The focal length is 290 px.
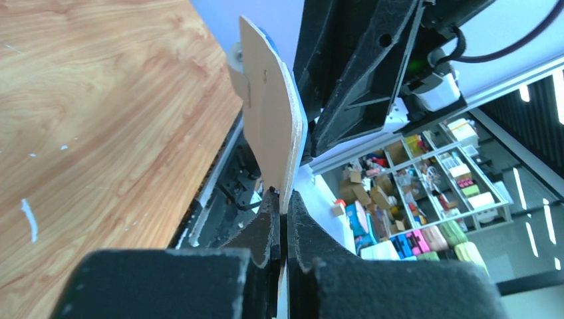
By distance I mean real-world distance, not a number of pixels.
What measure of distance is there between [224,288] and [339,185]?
4561mm

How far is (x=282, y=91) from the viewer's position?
0.128 metres

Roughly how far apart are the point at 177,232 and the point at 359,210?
403.1 centimetres

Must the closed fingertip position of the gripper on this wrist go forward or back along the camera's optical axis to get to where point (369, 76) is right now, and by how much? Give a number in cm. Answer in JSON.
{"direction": "forward", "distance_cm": 4.6}

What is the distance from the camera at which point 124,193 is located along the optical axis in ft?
0.952

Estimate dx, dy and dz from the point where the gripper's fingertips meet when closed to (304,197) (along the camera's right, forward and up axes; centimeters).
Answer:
(4.6, 57.3, -7.0)

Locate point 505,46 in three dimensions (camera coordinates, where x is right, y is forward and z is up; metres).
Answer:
(0.499, 0.651, 0.266)

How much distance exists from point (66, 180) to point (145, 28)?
29.3cm

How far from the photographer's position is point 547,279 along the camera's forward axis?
11.403 ft

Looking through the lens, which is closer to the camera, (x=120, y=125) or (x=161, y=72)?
(x=120, y=125)

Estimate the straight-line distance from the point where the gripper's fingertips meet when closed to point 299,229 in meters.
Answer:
0.057

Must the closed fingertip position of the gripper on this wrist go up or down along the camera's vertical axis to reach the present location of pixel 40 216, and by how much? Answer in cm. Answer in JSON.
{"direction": "down", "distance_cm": 2.5}

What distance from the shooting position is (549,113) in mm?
3640

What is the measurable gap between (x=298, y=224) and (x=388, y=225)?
4702mm

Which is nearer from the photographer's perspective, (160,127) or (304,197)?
(160,127)

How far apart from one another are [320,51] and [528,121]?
523.9 cm

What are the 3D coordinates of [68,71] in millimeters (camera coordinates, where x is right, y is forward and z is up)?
(-223, 291, 93)

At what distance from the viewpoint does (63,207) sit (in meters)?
0.236

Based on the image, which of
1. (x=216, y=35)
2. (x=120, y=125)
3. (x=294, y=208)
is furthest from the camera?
(x=216, y=35)

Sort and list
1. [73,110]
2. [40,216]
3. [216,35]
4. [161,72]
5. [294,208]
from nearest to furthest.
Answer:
[294,208]
[40,216]
[73,110]
[161,72]
[216,35]

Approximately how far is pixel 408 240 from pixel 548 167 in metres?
2.228

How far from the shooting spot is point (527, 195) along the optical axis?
159.30 inches

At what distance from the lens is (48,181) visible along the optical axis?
0.234m

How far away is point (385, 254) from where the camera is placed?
357.1cm

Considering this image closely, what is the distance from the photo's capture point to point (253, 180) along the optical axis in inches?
20.19

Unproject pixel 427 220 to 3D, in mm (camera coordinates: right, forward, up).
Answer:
(2122, 4314, -875)

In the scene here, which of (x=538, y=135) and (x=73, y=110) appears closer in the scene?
(x=73, y=110)
